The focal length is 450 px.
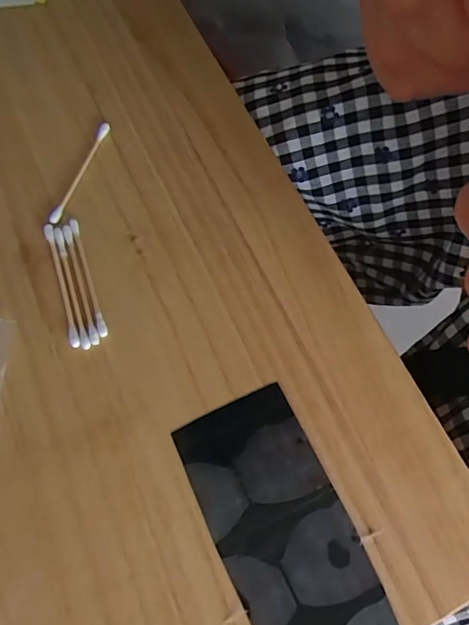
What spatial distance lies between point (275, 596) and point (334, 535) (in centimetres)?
3.8

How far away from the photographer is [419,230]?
32.4cm

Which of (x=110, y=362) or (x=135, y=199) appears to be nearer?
(x=110, y=362)

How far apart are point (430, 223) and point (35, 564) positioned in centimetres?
31.0

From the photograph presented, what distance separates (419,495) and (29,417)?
0.637 ft

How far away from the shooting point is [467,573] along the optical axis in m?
0.209

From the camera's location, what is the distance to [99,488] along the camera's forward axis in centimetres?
21.4

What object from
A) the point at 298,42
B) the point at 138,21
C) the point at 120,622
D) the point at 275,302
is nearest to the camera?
the point at 120,622

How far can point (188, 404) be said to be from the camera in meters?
0.229

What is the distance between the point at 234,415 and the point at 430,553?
0.363ft

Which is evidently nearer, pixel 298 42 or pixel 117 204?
pixel 117 204

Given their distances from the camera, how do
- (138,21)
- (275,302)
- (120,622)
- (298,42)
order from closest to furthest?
(120,622), (275,302), (138,21), (298,42)

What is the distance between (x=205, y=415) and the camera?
0.745 feet

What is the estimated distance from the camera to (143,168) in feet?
0.892

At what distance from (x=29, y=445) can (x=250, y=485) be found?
109 millimetres

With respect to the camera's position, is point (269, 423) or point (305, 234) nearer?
point (269, 423)

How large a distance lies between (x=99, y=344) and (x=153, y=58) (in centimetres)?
19.5

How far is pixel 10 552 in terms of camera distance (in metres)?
0.204

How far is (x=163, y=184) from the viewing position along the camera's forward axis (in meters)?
0.269

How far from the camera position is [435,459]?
0.736 feet

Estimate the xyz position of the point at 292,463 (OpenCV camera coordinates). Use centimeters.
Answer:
(2.8, 7.4, 22.1)

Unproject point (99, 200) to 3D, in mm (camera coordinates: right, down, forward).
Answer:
(-79, -65, 262)

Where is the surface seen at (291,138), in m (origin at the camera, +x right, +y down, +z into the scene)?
(0.037, -0.111, 0.288)
